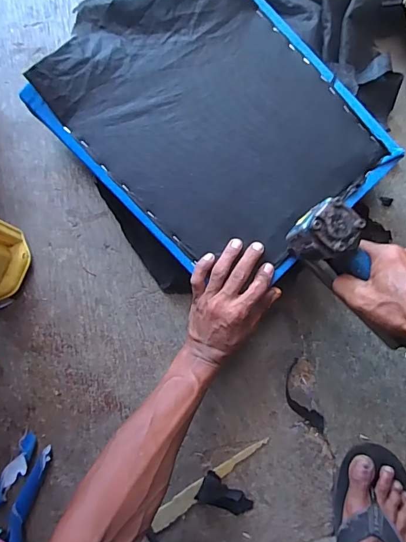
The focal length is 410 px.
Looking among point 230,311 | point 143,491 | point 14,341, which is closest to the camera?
point 143,491

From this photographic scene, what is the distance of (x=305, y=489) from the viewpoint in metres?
0.573

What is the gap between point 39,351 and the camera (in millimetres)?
568

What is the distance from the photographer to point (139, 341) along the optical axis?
578 millimetres

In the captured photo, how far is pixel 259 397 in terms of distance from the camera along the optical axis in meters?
0.579

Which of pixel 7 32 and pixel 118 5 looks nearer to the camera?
pixel 118 5

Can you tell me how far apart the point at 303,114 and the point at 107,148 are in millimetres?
253

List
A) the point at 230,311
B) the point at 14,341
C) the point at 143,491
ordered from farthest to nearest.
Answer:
the point at 14,341
the point at 230,311
the point at 143,491

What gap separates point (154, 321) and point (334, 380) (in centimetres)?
27.5

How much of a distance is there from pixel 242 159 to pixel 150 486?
386 millimetres

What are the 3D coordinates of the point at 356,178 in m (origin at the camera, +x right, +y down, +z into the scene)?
(0.199, -0.121, 0.522)

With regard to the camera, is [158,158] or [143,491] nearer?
[143,491]

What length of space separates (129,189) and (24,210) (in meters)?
0.174

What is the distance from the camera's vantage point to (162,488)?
1.333 feet

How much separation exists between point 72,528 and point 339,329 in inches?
16.39

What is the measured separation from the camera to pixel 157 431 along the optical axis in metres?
0.423

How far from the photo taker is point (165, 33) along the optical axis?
1.687ft

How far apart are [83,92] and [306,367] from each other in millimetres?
475

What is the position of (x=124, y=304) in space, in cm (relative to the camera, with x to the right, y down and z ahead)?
(-11.1, 4.8, 58.0)

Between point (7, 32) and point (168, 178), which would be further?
point (7, 32)

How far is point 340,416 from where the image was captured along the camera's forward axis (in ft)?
1.913

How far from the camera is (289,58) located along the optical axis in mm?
522

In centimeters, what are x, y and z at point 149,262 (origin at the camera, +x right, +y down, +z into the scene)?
(-7.5, -1.2, 57.5)
